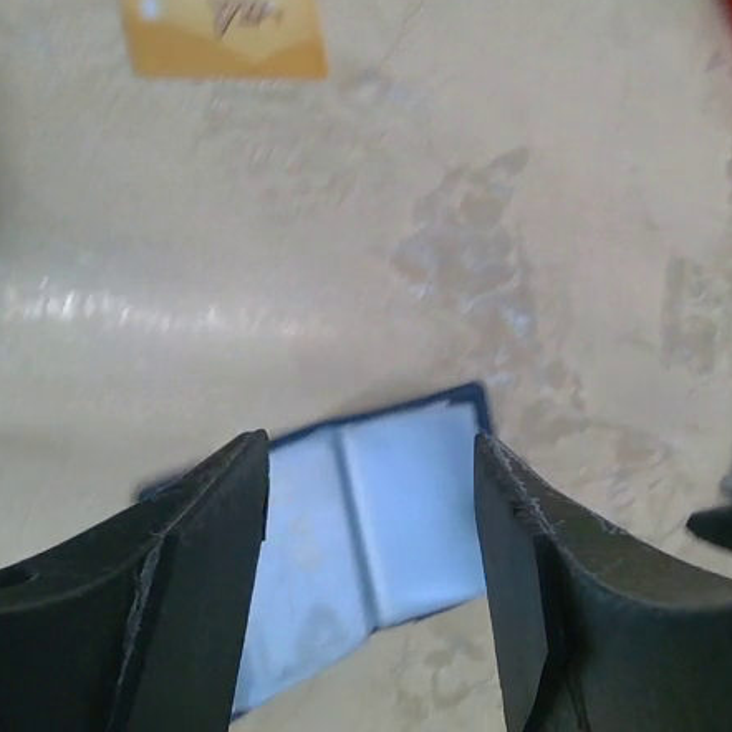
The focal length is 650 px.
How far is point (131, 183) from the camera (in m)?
0.240
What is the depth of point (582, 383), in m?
0.389
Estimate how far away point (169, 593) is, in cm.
8.1
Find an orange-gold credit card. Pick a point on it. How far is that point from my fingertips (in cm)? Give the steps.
Where the fingertips would meet: at (369, 446), depth ≈ 14.8 cm
Orange-gold credit card: at (207, 10), depth ≈ 25.7 cm
Forward = object depth − fingertip depth = 25.7 − 14.8 = 10.9 cm
Right of the fingertips ≈ -7.1 cm
Down from the fingertips ≈ -15.7 cm
Straight-line distance = √(forward² + right² + down²) = √(10.9² + (-7.1)² + (-15.7)²) = 20.4 cm
